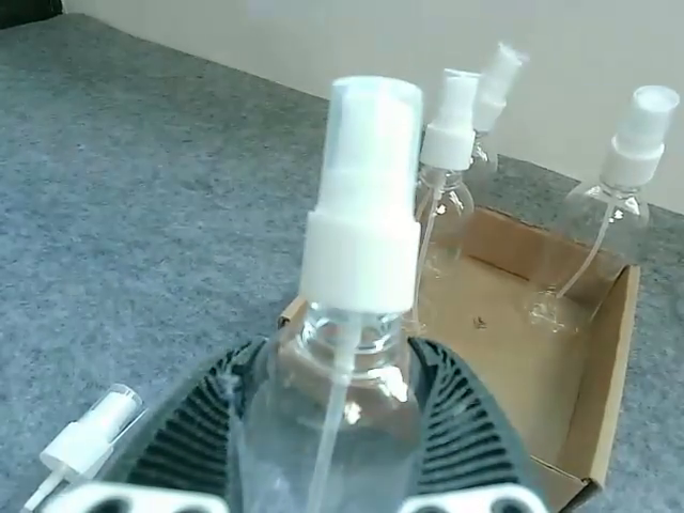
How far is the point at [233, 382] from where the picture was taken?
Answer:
10.2 cm
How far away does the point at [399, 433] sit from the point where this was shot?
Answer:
9.9 cm
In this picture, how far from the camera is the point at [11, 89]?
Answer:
46.6 cm
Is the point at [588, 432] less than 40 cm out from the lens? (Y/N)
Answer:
Y
